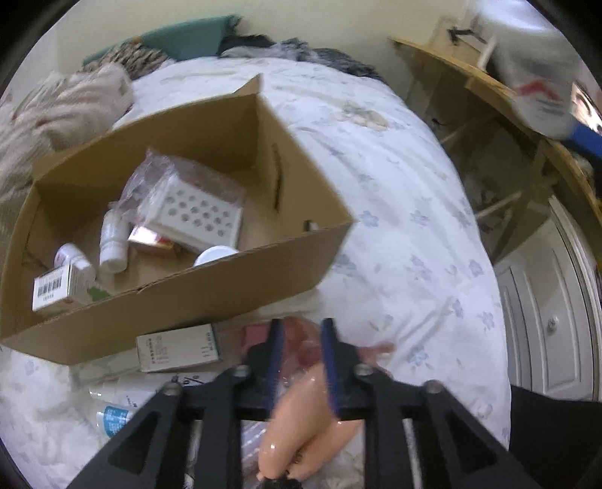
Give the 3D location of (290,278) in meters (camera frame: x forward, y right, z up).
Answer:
(0.157, -0.008, -0.009)

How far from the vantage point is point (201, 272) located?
3.88 inches

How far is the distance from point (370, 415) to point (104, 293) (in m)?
0.205

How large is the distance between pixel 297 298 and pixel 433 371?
147mm

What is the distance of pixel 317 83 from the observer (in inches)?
18.61

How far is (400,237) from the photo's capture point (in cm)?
24.7

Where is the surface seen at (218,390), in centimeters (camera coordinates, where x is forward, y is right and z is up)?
(6.6, -2.8, -4.2)

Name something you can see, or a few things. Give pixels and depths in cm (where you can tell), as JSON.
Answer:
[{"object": "bagged white perforated block", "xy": [196, 214], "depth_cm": 18.8}, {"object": "white carton", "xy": [177, 348], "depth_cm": 14.0}, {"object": "open cardboard box", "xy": [226, 278], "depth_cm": 11.6}, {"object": "wooden desk", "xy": [508, 98]}]

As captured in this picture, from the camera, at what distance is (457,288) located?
0.225 m

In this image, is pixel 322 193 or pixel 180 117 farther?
pixel 180 117

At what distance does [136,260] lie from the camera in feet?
0.624

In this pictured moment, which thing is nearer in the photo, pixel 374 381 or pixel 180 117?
pixel 374 381

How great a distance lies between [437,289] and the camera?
0.720ft

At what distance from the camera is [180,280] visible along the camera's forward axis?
97mm

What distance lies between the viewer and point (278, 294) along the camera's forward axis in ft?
0.577

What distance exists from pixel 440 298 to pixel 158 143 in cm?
33.6

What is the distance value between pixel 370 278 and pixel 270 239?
103mm

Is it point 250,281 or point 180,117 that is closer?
point 250,281
